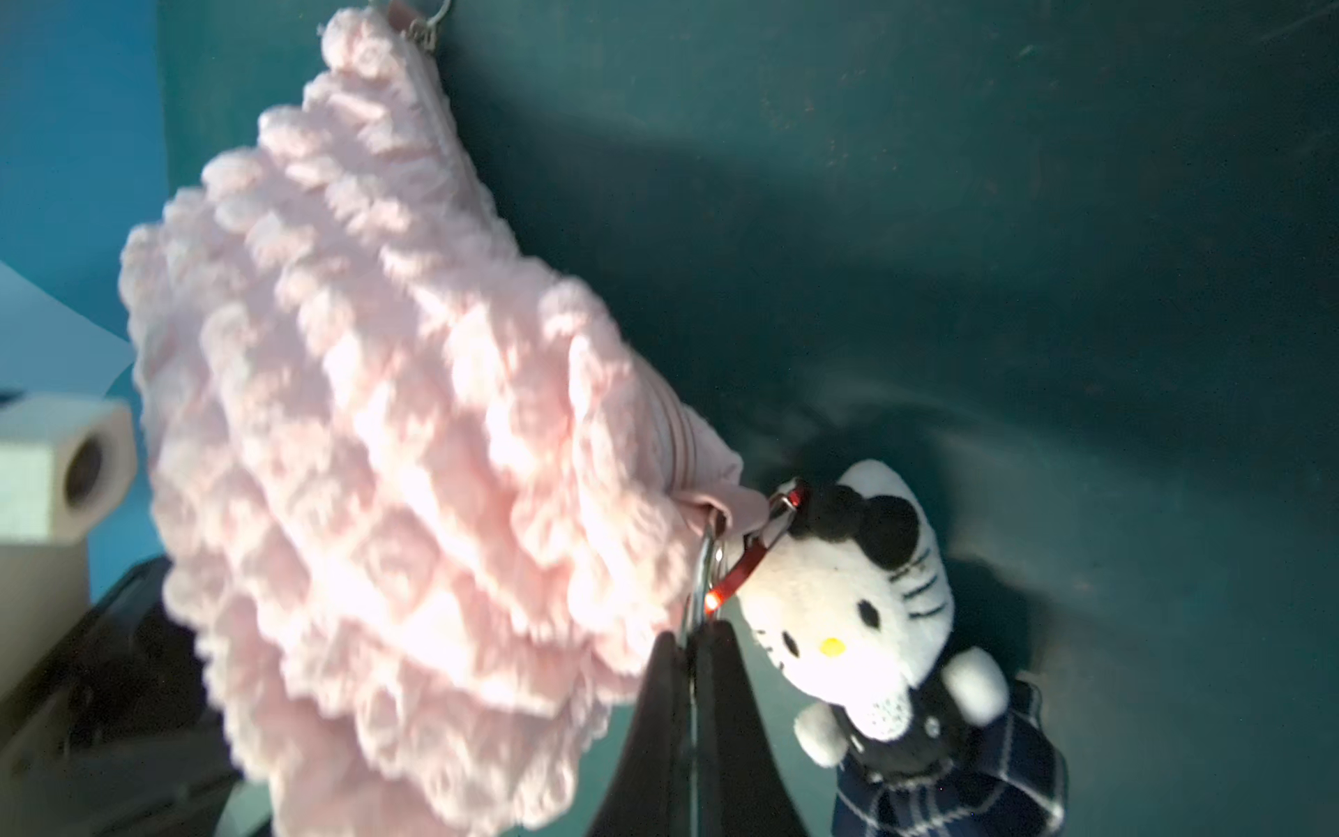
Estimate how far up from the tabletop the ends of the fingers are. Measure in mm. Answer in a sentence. The tips are 84 millimeters up.
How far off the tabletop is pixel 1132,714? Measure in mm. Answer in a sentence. It's 0 millimeters up.
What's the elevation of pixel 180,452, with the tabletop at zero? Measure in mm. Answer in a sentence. Its height is 125 millimeters.
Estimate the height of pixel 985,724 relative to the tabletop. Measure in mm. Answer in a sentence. Its height is 17 millimeters.
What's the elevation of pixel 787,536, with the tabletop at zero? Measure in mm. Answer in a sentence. Its height is 32 millimeters.
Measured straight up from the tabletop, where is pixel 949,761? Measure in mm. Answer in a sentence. It's 26 millimeters up.
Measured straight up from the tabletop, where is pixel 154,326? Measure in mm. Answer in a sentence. It's 121 millimeters up.
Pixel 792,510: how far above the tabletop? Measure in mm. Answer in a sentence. It's 29 millimeters up.
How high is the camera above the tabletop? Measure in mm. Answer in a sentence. The camera is at 159 millimeters.
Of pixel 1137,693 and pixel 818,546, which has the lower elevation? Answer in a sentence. It's pixel 1137,693.
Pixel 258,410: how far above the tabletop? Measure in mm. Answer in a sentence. It's 118 millimeters up.
